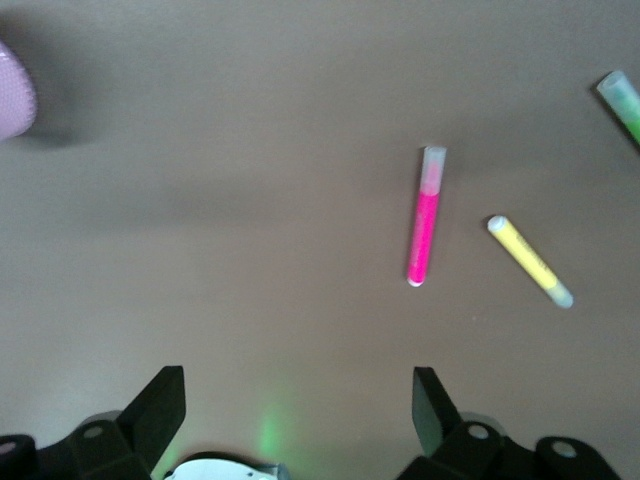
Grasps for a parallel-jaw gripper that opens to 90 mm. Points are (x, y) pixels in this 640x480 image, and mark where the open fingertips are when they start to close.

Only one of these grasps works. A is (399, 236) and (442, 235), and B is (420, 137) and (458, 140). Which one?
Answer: A

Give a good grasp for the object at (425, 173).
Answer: [[402, 222], [444, 222]]

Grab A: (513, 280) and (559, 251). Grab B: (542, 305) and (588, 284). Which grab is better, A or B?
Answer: A

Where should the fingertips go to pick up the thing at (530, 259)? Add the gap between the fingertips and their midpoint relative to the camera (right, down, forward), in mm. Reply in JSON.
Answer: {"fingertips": [[514, 274], [552, 252]], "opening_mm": 37, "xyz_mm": [192, 18, 352]}

